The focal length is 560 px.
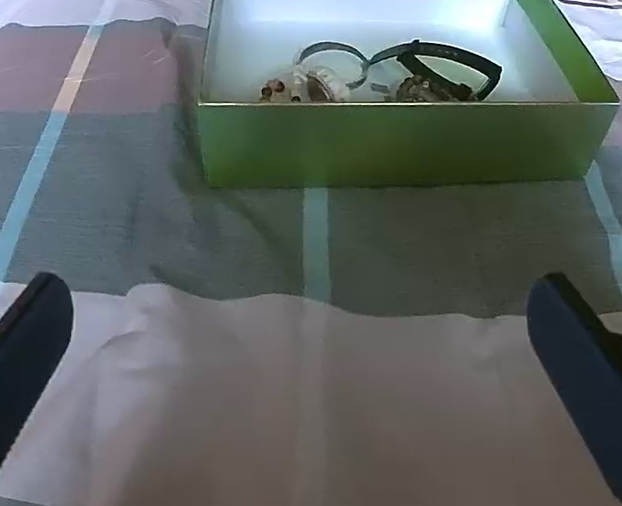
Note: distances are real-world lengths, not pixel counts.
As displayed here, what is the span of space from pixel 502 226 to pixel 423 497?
182 millimetres

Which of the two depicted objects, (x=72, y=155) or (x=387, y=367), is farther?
(x=72, y=155)

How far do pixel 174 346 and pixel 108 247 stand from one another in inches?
3.08

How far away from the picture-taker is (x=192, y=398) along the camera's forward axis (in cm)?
27.7

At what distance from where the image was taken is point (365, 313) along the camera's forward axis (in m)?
0.31

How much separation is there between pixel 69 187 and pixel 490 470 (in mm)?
305

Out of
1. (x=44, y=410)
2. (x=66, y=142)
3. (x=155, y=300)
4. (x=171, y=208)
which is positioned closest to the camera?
(x=44, y=410)

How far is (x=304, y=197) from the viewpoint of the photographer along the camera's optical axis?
35.7 centimetres

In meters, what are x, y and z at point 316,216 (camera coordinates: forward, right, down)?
(0.349, 0.003, -0.022)

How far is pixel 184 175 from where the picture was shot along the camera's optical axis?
0.36 metres

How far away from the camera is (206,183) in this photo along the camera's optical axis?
0.36m

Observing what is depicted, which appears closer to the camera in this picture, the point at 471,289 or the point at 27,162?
the point at 471,289

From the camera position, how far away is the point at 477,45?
468 mm

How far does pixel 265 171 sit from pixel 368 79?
14.1 cm

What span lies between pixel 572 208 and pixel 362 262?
0.16 m

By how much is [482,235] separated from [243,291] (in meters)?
0.15

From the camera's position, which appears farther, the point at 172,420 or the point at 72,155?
the point at 72,155

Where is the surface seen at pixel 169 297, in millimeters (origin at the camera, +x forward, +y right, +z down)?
(310, -79, 27)

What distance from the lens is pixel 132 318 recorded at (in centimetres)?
30.0

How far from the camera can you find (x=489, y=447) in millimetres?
269

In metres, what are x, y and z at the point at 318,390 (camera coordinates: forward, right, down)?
(0.286, 0.004, 0.072)

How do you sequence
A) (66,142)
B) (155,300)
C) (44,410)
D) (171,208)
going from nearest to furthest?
(44,410) → (155,300) → (171,208) → (66,142)

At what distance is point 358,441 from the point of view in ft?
0.89
